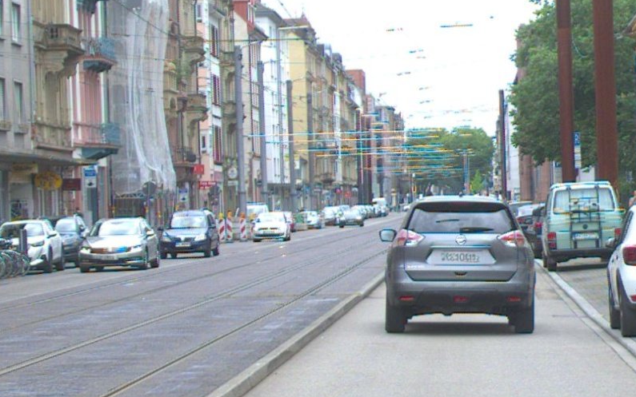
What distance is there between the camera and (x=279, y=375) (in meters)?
23.4

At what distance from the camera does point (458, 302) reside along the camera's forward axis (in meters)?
32.3

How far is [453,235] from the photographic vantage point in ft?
106

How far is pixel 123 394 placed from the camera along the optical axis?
836 inches

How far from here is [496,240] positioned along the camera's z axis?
106 feet

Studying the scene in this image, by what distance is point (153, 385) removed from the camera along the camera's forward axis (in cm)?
2234
